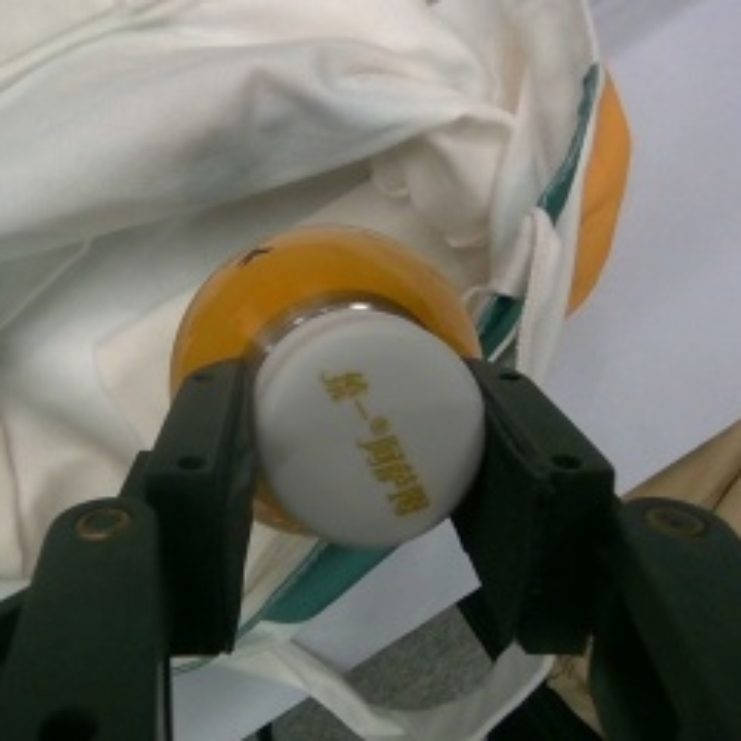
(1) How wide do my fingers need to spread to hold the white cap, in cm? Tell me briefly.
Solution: Maybe 3.0 centimeters.
